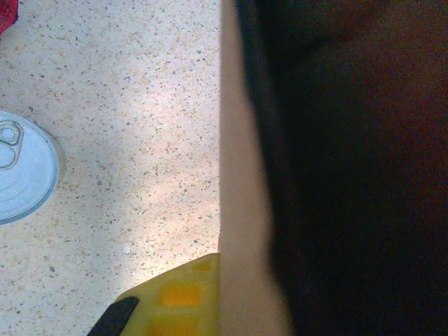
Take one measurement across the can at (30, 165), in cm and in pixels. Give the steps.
Actual span ≈ 6.2 cm
Edges: (30, 121), (30, 213)
Span in the image = 213 - 121 = 92 px
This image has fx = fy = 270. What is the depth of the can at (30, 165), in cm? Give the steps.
Distance from the camera = focal length · actual span / span in the image = 270 · 6.2 / 92 = 18.2 cm
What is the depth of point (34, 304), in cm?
23.6
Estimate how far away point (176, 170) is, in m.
0.289
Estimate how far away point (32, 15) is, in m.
0.228
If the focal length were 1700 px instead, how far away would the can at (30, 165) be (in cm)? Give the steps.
Distance from the camera = focal length · actual span / span in the image = 1700 · 6.2 / 92 = 114.6 cm
